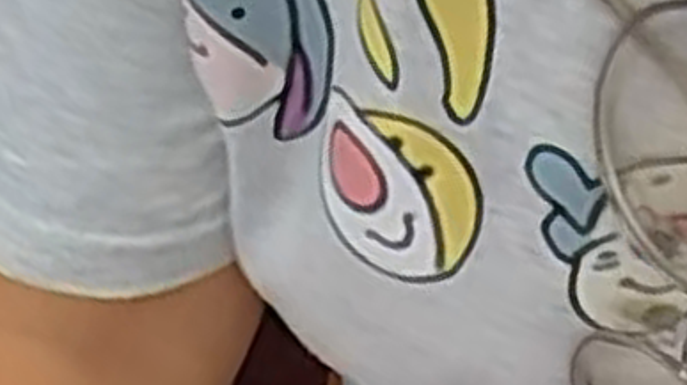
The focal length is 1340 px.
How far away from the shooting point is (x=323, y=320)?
321 millimetres

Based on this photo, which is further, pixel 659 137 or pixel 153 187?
pixel 153 187

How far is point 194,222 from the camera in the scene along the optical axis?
33.9cm

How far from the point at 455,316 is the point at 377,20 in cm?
6.9

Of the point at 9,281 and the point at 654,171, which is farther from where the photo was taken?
the point at 9,281

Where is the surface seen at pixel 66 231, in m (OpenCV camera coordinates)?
(-0.069, 0.010, 0.331)

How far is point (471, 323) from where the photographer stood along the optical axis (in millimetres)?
283

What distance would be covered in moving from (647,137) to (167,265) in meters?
0.140

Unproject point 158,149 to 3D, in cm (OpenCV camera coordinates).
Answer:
(-4.5, -1.0, 32.2)

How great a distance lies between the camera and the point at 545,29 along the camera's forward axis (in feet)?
0.804

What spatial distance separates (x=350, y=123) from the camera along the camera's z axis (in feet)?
0.890

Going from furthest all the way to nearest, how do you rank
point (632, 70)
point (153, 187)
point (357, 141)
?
1. point (153, 187)
2. point (357, 141)
3. point (632, 70)

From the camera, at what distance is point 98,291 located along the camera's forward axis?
1.121ft

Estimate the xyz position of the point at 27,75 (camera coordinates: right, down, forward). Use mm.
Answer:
(-76, -28, 316)

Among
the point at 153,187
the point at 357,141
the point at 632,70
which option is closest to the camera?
the point at 632,70

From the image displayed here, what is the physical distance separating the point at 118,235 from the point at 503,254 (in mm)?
106

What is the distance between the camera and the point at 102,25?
0.302 metres

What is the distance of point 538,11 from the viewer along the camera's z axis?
0.800 ft

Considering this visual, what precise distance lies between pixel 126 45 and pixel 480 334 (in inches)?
4.04

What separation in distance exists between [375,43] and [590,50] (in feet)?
0.130

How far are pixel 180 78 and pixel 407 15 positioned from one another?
82 millimetres

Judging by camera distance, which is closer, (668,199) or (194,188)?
(668,199)

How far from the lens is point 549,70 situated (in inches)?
9.79
